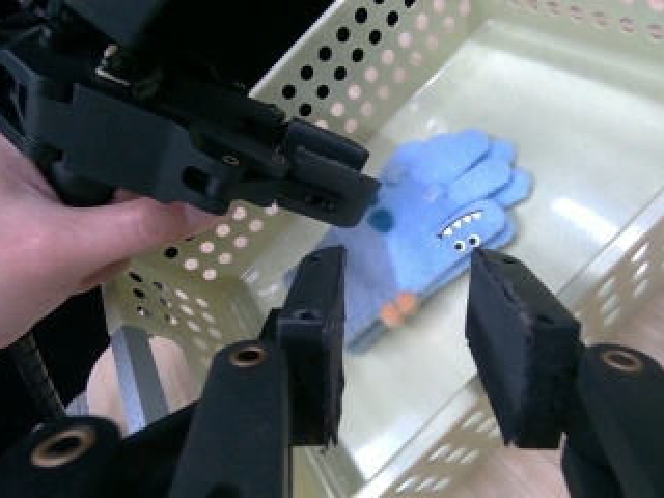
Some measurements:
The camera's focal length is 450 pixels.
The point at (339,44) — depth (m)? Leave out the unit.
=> 0.264
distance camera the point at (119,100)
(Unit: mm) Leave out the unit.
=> 144
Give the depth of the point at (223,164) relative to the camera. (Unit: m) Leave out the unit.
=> 0.155
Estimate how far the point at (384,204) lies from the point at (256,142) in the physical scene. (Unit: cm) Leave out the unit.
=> 9.1
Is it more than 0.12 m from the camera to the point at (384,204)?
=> yes
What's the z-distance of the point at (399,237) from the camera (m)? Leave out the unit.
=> 0.226
